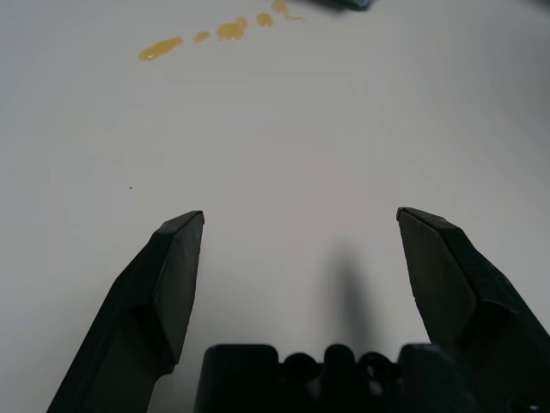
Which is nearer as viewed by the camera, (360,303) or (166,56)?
(360,303)

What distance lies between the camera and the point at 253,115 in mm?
214

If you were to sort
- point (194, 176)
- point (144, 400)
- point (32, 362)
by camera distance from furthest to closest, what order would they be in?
1. point (194, 176)
2. point (32, 362)
3. point (144, 400)

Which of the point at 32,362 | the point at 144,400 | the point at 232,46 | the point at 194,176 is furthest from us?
the point at 232,46

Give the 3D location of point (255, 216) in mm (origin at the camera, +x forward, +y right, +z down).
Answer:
(170, -10, 4)

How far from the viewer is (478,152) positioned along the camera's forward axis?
0.214 meters

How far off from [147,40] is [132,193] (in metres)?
0.141

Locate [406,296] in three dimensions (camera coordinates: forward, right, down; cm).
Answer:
(15.1, 5.9, 3.9)

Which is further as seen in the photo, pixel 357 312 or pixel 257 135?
pixel 257 135

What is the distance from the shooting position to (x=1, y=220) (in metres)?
0.153

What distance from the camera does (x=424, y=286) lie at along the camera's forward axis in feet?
0.343

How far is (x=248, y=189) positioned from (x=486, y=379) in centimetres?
12.9

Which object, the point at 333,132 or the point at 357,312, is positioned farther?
the point at 333,132

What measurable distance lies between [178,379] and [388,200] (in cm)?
13.3

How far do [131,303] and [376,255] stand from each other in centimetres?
12.1

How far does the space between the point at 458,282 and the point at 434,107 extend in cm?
18.7

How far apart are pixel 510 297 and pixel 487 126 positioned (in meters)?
0.194

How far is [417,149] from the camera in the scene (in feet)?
0.692

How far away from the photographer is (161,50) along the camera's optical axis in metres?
0.244

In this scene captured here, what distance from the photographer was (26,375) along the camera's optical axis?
0.385ft

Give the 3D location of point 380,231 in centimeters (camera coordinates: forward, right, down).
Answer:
(17.2, 5.3, 1.1)

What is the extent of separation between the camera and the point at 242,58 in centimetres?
24.8

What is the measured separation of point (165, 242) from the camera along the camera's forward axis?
89mm
